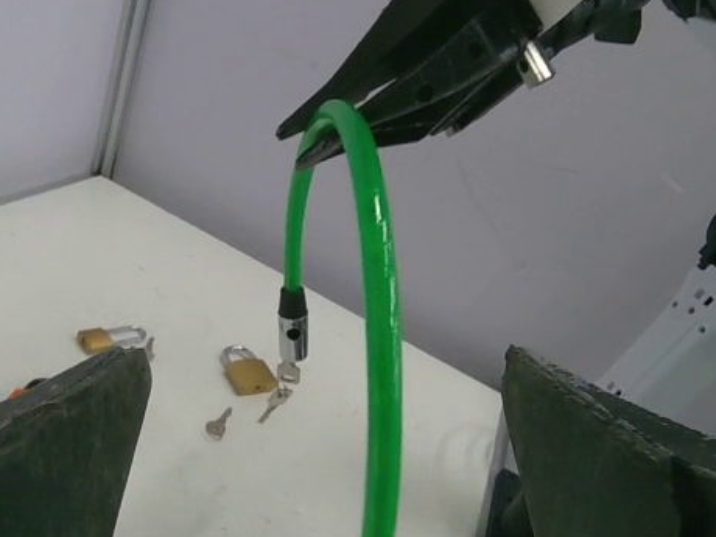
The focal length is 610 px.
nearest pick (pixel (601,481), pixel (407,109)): Pixel (601,481)
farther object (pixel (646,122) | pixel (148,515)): Pixel (646,122)
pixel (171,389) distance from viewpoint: 0.616 metres
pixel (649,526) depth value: 0.082 metres
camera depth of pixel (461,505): 0.642 metres
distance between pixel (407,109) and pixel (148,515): 0.390 metres
